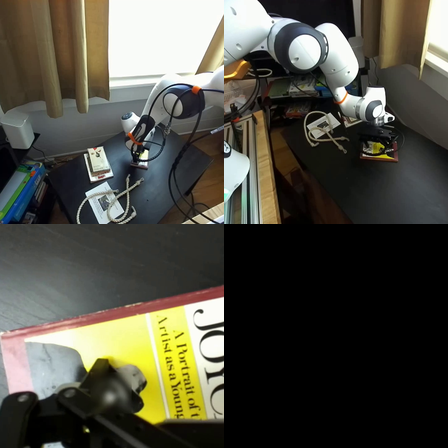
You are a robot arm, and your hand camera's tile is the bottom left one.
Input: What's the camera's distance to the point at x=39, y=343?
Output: 0.16 m.
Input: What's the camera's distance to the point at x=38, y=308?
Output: 0.18 m.
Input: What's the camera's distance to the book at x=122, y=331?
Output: 0.15 m.
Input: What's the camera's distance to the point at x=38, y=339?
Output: 0.16 m.
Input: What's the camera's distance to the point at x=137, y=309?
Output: 0.15 m.
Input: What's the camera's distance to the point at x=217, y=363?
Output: 0.15 m.
